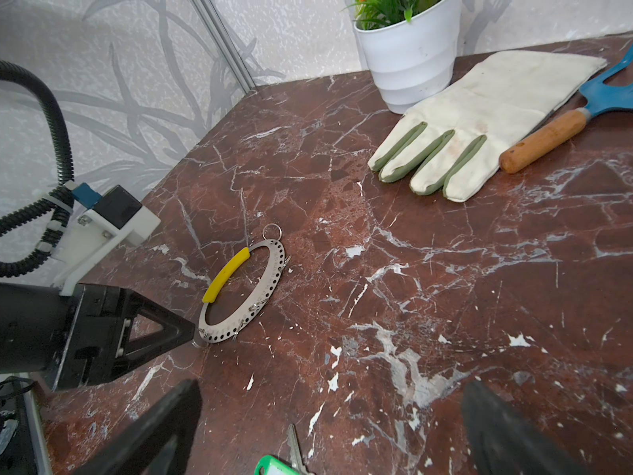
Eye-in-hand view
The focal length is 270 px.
**Which of left or right would make the claim 'the wooden handle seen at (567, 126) isn't on the gripper's ___' a lie, judging by the camera view?**
Right

**Would the NumPy slice img[:, :img.shape[1] // 2] include the pale cloth glove?**
No

**Turn this picture upside down. Is the wooden handle then on the right or left of the pale cloth glove?**
Left

